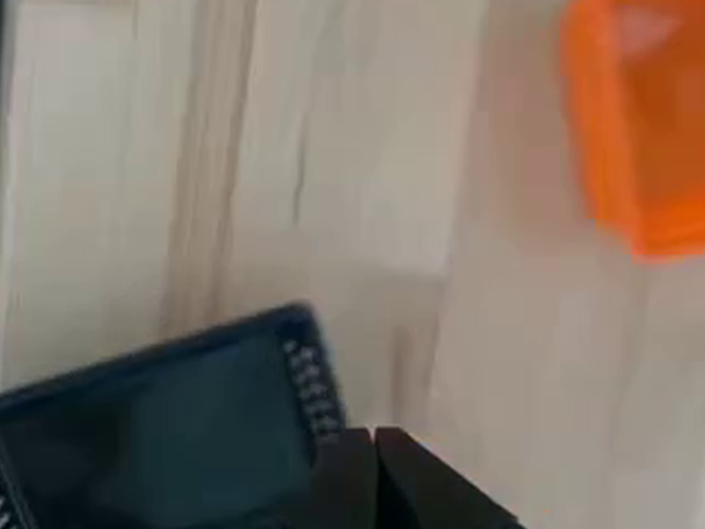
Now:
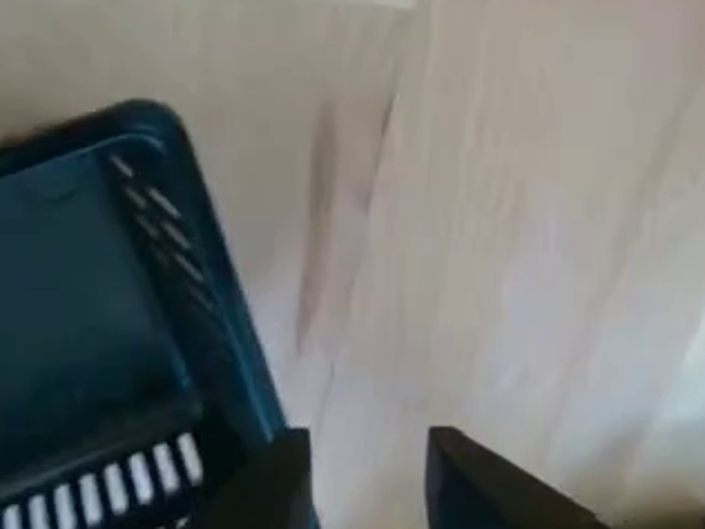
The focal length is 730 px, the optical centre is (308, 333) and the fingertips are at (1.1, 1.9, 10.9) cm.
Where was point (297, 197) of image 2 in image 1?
[385, 383]
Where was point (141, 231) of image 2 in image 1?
[299, 391]
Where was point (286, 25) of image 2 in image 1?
[379, 285]
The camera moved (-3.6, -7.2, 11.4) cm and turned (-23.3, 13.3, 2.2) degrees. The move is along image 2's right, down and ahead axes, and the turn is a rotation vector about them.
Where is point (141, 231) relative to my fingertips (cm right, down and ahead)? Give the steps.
Match in image 1: (299, 391)
Lens distortion: small
Corrected for the turn = (299, 391) rotated by (23.3, -13.3, -2.2) degrees = (115, 85)
Shift in y = 85 - 231 = -146 px
Pixels from centre = 85 - 333 = -248 px
Depth = (focal length * move down - pixels from centre * move ahead) / shift = (730 * (-7.2) - (-248) * 11.4) / (-146) = (-5256 - (-2827.2)) / (-146) = -2428.8 / (-146) = 16.6 cm
Right of the camera = (x - centre x) * depth / focal length = (141 - 308) * 16.6 / 730 = -3.8 cm
Down from the camera = (y - centre y) * depth / focal length = (231 - 333) * 16.6 / 730 = -2.3 cm
From the fingertips = (right, down, depth) - fingertips = (-3.8, -2.3, 16.6) - (1.1, 1.9, 10.9) = (-4.9, -4.2, 5.7) cm
Between the fingers? no
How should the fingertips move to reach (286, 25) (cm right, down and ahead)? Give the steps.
Match in image 1: (379, 285)
Lens distortion: small
Corrected for the turn = (379, 285) rotated by (23.3, -13.3, -2.2) degrees = (196, -42)
Shift in x = 196 - 286 = -90 px
Pixels from centre = 196 - 308 = -112 px
Depth = (focal length * move right - pixels from centre * move ahead) / shift = (730 * (-3.6) - (-112) * 11.4) / (-90) = (-2628 - (-1276.8)) / (-90) = -1351.2 / (-90) = 15.0 cm
Right of the camera = (x - centre x) * depth / focal length = (286 - 308) * 15.0 / 730 = -0.5 cm
Down from the camera = (y - centre y) * depth / focal length = (25 - 333) * 15.0 / 730 = -6.3 cm
From the fingertips = (right, down, depth) - fingertips = (-0.5, -6.3, 15.0) - (1.1, 1.9, 10.9) = (-1.6, -8.2, 4.1) cm
Between the fingers? no
